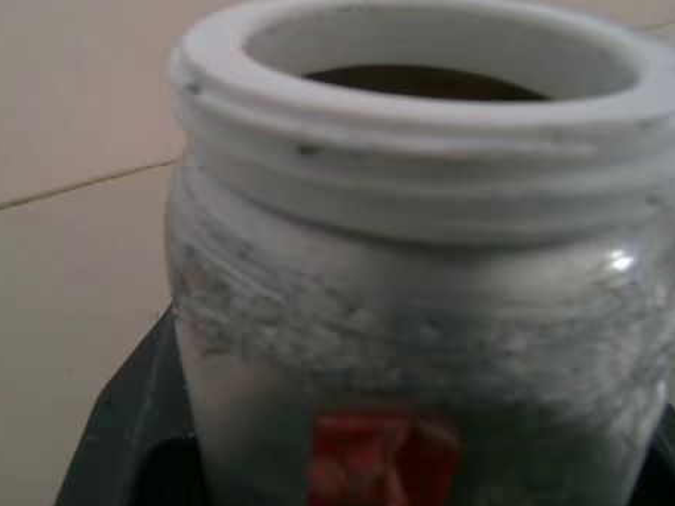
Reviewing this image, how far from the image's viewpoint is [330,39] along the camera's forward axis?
62mm

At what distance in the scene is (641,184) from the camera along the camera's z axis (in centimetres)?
5.2

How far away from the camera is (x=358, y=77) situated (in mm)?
65

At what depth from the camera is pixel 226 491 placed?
0.197 ft

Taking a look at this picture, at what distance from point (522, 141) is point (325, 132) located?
0.016m

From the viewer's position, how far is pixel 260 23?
5.7 centimetres

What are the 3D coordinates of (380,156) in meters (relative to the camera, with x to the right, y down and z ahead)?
(0.003, -0.008, 0.047)

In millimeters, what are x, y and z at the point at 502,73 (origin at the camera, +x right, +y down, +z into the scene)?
(18, -19, 64)

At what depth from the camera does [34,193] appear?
0.671 ft

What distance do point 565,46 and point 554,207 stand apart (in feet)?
0.068

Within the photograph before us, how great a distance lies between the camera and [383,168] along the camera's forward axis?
48 millimetres

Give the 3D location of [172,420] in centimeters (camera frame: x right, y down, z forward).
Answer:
(-1.8, 1.8, 6.2)

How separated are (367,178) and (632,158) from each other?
0.075 ft

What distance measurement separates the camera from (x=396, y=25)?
2.44 inches

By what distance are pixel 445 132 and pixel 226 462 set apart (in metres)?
0.038

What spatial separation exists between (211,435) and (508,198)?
0.036 metres

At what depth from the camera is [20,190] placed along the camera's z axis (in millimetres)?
205
